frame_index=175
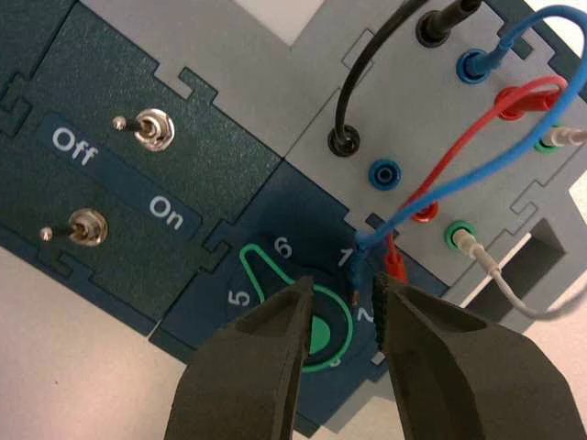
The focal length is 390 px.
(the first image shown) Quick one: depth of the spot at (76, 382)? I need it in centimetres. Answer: 30.0cm
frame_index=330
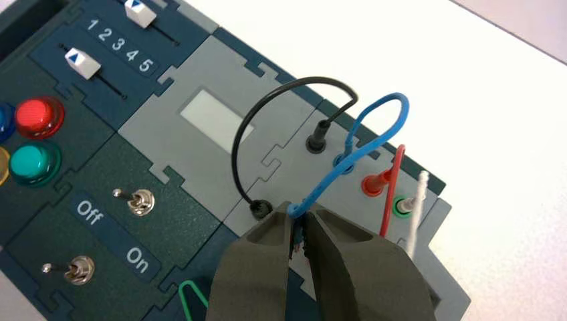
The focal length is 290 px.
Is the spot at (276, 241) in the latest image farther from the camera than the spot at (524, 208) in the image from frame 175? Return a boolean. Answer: False
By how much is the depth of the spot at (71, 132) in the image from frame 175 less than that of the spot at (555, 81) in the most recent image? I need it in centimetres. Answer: 4.4cm
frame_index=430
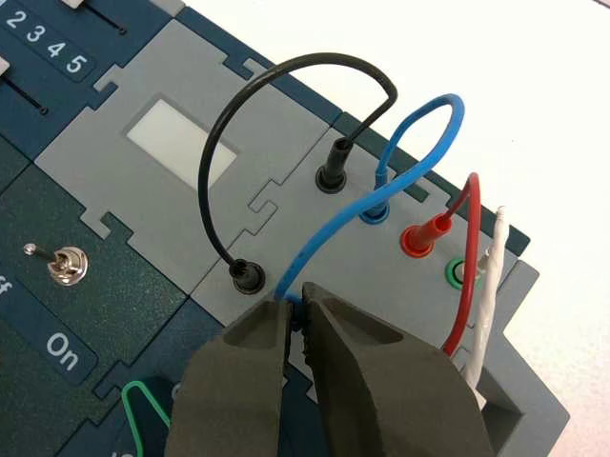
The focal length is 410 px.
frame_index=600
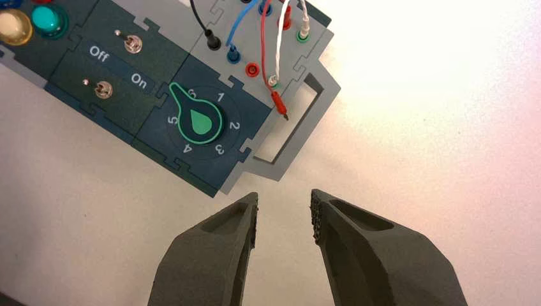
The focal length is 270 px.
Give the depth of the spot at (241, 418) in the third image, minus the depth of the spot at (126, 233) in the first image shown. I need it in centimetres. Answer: -10.9cm
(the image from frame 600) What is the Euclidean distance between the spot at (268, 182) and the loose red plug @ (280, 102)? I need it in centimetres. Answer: 13.0cm
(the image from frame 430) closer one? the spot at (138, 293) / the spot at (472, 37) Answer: The spot at (138, 293)
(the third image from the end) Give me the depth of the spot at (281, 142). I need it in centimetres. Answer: 19.2cm
